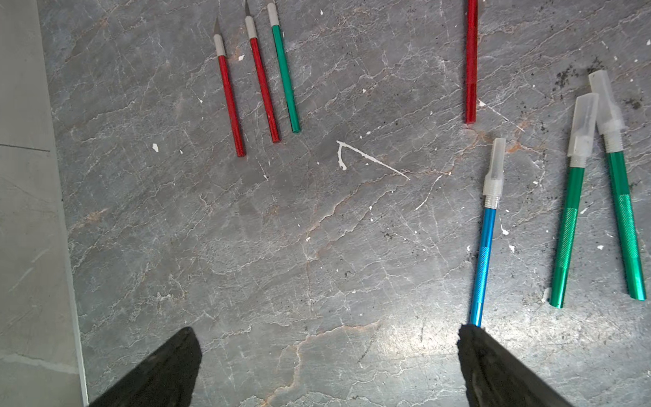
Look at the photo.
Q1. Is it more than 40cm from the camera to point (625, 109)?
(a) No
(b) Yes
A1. (a)

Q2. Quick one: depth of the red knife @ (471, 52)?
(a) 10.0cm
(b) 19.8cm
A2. (b)

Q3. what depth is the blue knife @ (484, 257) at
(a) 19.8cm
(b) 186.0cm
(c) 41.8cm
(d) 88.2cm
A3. (a)

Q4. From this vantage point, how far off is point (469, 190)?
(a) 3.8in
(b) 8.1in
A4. (b)

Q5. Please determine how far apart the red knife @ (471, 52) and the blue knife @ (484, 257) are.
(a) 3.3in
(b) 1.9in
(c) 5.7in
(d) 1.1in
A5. (c)

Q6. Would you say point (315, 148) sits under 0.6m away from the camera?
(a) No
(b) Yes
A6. (b)

